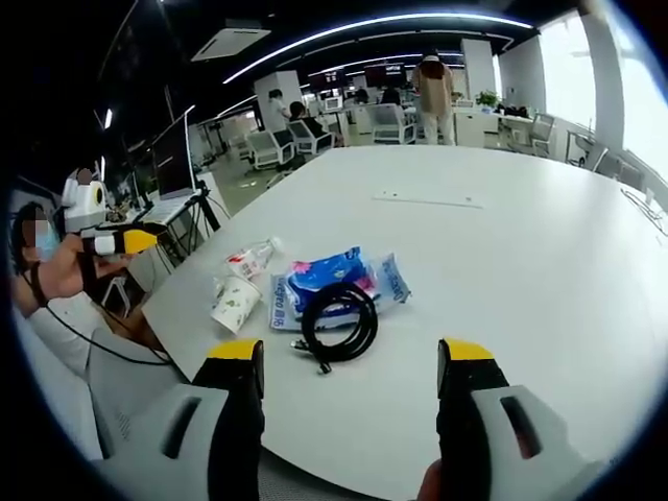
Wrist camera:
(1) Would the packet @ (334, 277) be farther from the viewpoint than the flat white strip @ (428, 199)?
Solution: No
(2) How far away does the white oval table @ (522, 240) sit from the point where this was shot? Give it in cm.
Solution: Estimated at 33.1 cm.
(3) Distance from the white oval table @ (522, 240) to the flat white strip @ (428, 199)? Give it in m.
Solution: Looks like 0.252 m.
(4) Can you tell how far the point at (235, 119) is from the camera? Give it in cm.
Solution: I'd say 442.5 cm.
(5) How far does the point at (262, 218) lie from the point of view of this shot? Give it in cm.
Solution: The depth is 60.6 cm.
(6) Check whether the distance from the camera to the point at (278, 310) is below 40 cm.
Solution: Yes
